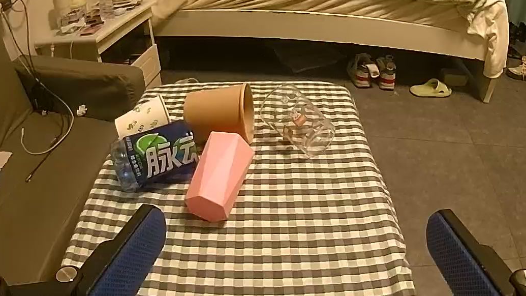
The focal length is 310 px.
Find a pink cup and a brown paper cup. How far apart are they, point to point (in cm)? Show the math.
Pink cup: at (225, 158), depth ≈ 35.7 cm
Brown paper cup: at (225, 110), depth ≈ 41.1 cm
Difference in the image plane ≈ 5.9 cm
Depth difference = 41.1 - 35.7 = 5.4 cm
Distance = √(difference in the image plane² + depth difference²) = √(5.9² + 5.4²) = 8.0 cm
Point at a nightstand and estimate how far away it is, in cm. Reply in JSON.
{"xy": [129, 46], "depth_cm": 131.5}
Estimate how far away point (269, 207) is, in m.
0.37
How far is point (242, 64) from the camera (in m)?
1.79
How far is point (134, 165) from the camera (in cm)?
34.0
